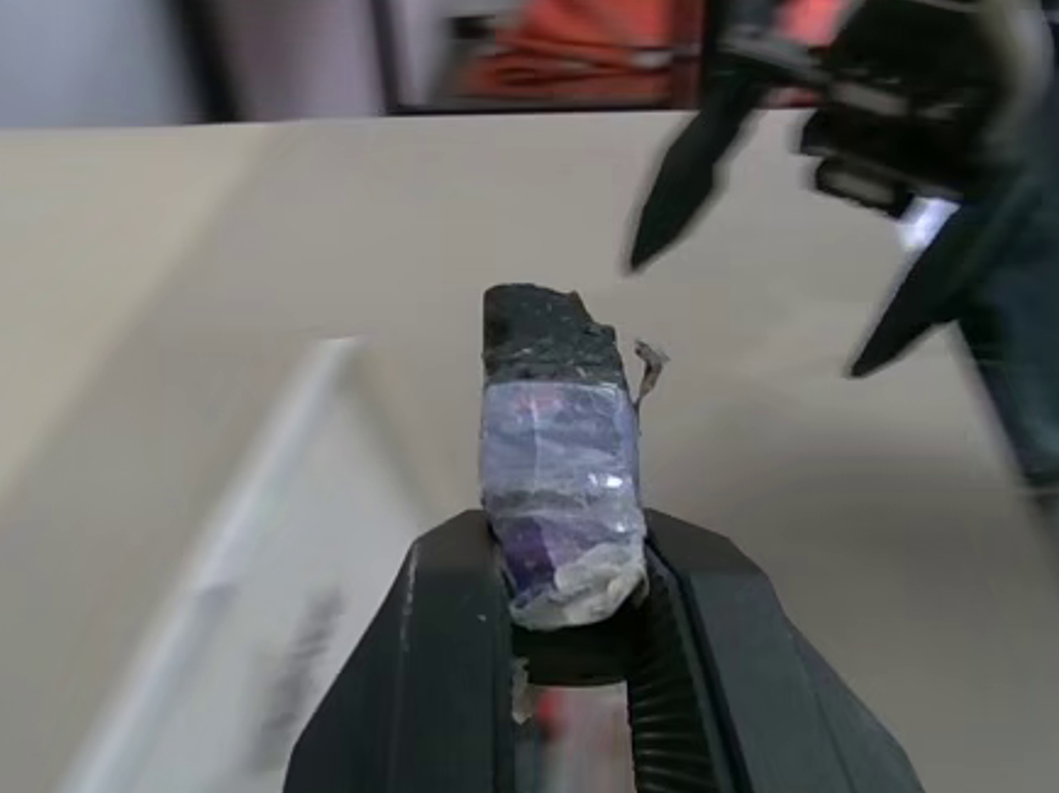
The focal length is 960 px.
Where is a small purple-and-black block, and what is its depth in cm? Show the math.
Pixel: (560, 467)
Opposite edges: (478, 461), (636, 452)
Span in pixels = √((636 − 478)² + (461 − 452)²) = 158 px
Physical span ≈ 1.6 cm
Distance from the camera = focal length × physical span / span in pixels = 960 × 1.6 / 158 = 9.7 cm
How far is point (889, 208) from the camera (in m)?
0.285
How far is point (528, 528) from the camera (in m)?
0.087
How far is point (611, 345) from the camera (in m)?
0.105
